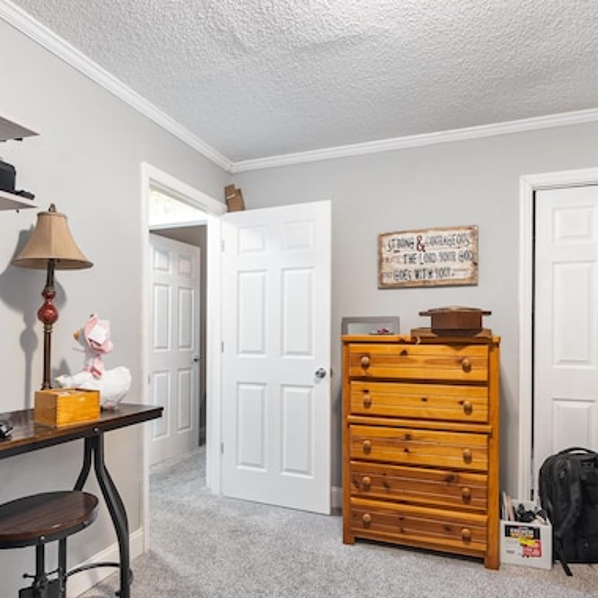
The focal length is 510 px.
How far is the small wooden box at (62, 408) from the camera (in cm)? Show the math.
Endpoints: (33, 408), (101, 408)
Physical size ≈ 24.5 cm
Apparent size = 101 − 33 = 68 px
Distance from the camera = focal length × physical size ÷ apparent size = 510 × 24.5 ÷ 68 = 183.8 cm
